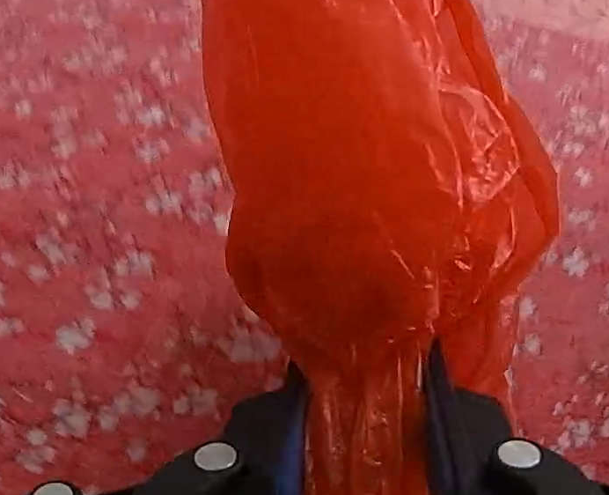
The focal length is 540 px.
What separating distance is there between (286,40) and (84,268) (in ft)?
0.396

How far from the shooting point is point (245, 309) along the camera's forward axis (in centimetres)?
17.3

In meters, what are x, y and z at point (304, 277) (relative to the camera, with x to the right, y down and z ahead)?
(0.000, 0.005, 0.097)

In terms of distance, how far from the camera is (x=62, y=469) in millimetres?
133

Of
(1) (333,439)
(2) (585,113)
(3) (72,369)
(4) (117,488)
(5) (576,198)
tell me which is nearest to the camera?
(1) (333,439)

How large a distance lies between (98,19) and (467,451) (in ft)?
1.006

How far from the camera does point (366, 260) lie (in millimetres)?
92

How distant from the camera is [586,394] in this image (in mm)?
160

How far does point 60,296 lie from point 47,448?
5.3 centimetres

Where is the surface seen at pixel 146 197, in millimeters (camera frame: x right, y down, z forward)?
(-60, -18, 200)

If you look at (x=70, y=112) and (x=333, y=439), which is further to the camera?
(x=70, y=112)

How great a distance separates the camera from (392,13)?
0.089 meters

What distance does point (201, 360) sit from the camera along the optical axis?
0.525 ft

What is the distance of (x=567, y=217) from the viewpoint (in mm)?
213

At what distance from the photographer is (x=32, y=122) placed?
0.224m

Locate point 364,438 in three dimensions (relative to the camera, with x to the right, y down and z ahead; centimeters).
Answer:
(1.1, 3.6, 9.7)

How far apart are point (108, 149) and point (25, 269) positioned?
0.066m

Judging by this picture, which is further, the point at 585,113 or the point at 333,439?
the point at 585,113

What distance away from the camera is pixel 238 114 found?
98 mm

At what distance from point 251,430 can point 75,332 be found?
0.322 feet

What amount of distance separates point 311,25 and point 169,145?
0.143 meters

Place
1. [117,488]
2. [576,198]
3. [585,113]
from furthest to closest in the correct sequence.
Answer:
[585,113]
[576,198]
[117,488]

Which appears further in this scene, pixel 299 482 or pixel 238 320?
pixel 238 320
